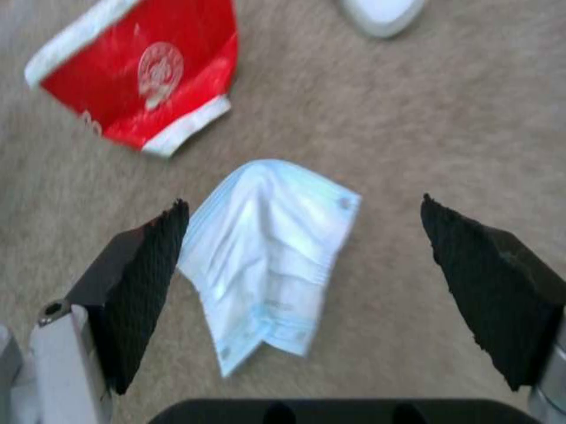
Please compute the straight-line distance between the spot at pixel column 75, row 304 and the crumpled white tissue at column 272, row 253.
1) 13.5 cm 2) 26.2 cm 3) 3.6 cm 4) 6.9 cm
1
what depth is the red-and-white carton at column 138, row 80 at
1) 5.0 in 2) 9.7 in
2
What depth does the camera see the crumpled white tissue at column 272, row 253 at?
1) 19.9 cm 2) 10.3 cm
1
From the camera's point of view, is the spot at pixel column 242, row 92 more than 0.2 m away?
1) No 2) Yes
2
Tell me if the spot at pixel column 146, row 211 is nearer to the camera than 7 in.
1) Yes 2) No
2
